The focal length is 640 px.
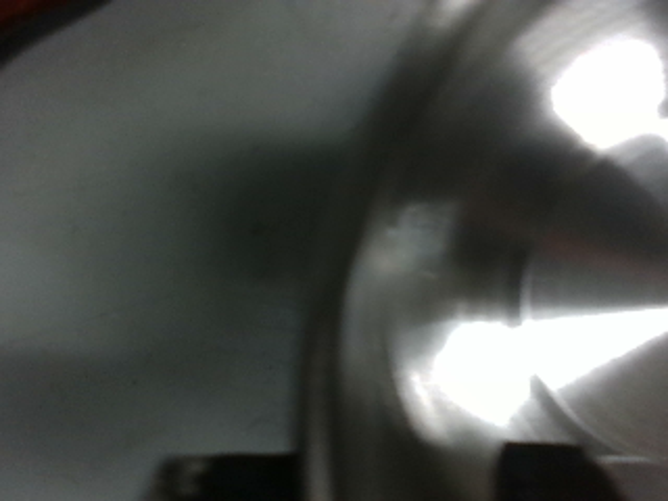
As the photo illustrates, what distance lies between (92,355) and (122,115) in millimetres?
44

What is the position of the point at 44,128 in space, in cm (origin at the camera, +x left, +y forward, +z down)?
(5.1, 10.9, -2.1)

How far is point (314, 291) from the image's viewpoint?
11.2 cm

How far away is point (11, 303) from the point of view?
4.57 inches

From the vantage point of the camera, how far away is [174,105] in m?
0.11

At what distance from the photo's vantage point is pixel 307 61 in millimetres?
102

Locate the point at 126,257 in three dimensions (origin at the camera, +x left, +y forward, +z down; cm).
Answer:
(3.8, 11.2, 0.1)

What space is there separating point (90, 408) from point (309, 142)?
0.210ft

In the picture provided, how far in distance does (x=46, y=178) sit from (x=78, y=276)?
1.8 cm

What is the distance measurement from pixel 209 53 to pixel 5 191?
1.73 inches

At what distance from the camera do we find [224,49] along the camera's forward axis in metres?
0.10

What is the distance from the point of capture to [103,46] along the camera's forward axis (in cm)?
10.5

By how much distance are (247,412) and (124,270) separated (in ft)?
0.11

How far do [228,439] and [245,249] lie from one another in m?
0.04

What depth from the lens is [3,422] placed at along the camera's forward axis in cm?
12.1

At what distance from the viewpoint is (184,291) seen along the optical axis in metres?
0.11

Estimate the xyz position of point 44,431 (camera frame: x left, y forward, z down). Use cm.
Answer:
(5.6, 12.1, 3.4)

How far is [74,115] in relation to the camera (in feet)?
0.35
